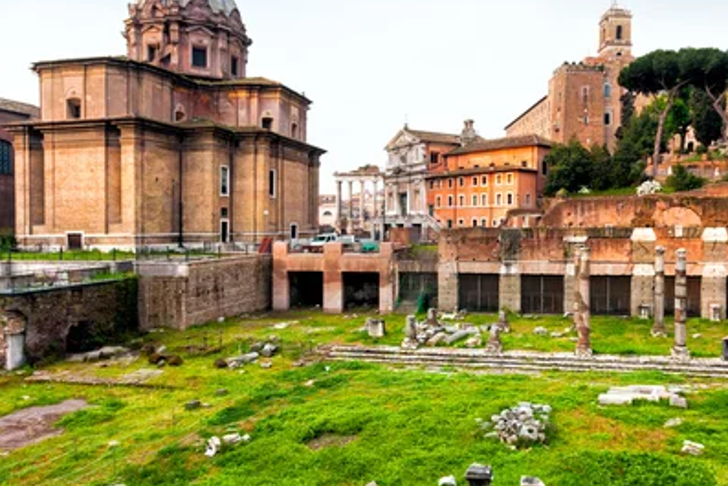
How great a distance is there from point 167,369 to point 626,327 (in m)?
17.8

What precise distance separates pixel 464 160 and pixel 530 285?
32485 millimetres

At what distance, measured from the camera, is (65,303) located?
21.3 m

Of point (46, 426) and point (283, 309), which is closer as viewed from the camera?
point (46, 426)

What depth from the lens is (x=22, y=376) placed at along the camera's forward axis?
61.4ft

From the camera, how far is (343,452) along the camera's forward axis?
36.3ft

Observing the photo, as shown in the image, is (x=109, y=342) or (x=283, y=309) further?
(x=283, y=309)

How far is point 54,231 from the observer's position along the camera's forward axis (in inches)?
1357

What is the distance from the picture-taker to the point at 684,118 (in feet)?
155

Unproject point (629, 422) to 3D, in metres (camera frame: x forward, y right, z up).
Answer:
(12.07, 5.82, -3.93)

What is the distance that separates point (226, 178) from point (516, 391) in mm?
27149

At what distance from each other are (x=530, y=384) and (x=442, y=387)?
101 inches

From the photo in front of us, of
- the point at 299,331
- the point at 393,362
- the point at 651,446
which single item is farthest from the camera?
the point at 299,331

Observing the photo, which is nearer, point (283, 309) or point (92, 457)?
point (92, 457)

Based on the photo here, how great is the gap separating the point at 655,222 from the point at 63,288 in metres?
25.3

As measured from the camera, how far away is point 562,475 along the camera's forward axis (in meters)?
9.49

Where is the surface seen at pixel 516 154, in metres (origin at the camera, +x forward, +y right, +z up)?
(53.55, 14.47, 8.30)

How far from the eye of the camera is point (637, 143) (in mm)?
48139

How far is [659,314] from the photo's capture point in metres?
22.0

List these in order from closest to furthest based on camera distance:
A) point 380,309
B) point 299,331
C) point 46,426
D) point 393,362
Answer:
point 46,426
point 393,362
point 299,331
point 380,309

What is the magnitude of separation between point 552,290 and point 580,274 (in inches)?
285

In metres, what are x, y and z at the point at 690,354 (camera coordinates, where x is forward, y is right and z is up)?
(18.13, 10.80, -3.70)

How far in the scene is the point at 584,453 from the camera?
1031cm
